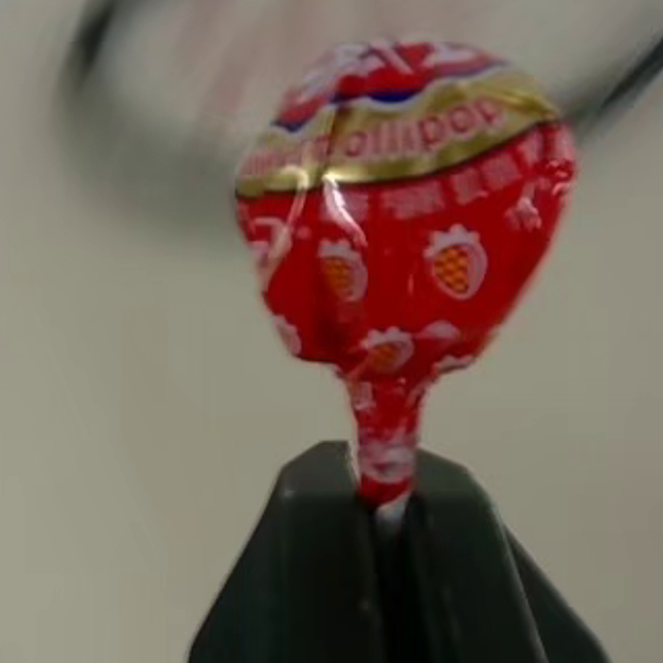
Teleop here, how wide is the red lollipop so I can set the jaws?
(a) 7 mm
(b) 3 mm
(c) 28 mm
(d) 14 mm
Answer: c
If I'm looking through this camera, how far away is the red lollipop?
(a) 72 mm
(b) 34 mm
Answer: a
